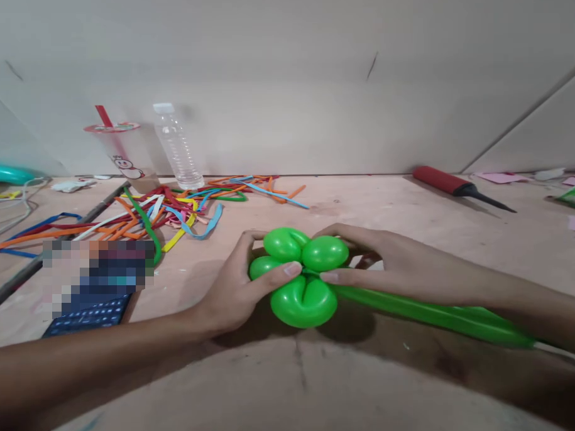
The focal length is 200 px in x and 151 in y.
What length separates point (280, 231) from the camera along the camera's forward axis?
21.6 centimetres

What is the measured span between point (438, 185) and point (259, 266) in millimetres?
563

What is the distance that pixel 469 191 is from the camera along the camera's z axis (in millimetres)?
512

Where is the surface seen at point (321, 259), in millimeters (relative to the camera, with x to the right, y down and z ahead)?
(32, 57, 200)

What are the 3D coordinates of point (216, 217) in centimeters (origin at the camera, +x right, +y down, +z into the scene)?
(-14.1, 0.6, 38.8)

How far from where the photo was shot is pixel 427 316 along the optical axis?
0.729 feet

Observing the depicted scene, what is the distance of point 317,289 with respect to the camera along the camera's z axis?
18.8 centimetres

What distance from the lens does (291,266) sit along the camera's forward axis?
182 mm

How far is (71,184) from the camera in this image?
1.427 feet

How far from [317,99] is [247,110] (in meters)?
0.226

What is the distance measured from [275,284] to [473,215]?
505 mm

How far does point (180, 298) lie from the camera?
0.244m

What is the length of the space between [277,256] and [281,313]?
0.065 metres

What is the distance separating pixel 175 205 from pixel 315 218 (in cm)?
28.6

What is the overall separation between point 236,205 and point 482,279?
37.6 centimetres

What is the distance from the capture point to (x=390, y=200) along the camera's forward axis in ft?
1.640

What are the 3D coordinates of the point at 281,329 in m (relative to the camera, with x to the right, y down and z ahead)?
(-0.008, 0.170, 0.226)

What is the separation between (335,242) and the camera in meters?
0.209
